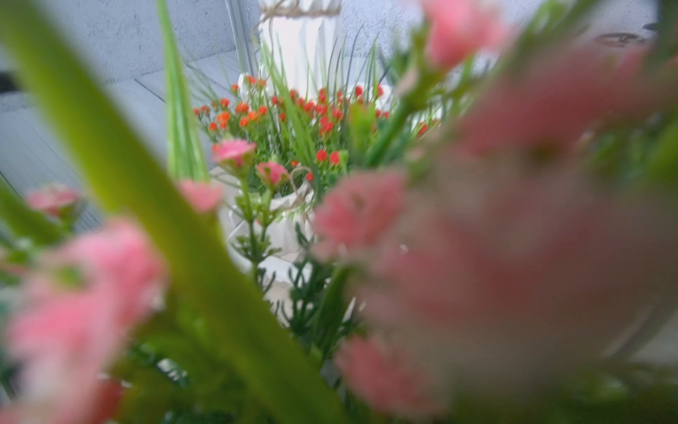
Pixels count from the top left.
Tell me which of the point at (72, 194) and the point at (144, 51) sits nearer to the lens. Answer in JSON. -> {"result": "point at (72, 194)"}
Tell me which of the point at (184, 29) and the point at (274, 23) sits nearer to the lens. Answer in JSON. -> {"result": "point at (274, 23)"}
Tell me which of the point at (88, 28) and the point at (231, 19) sits nearer to the lens. Answer in JSON. -> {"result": "point at (88, 28)"}
What's the z-distance of the point at (75, 33) from the camera in centimetres? Answer in JSON. -> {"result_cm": 40.4}
I'm wondering how far the point at (184, 29) is from the point at (75, 33). (in centimetres) Answer in JSON. -> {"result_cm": 19.1}
